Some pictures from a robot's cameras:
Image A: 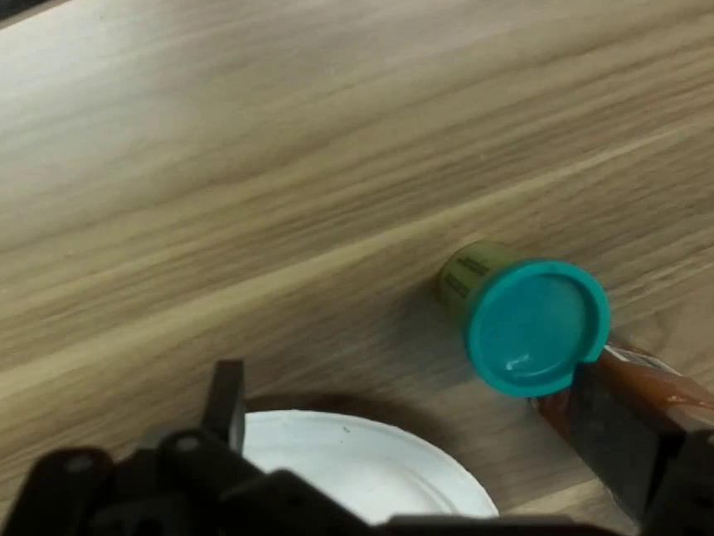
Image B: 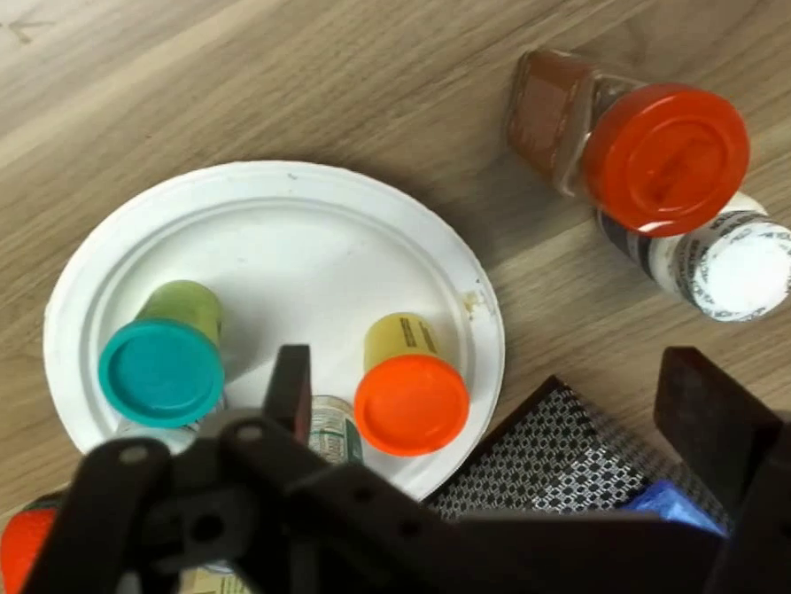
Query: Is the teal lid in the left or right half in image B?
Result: Left
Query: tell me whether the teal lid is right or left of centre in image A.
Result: Right
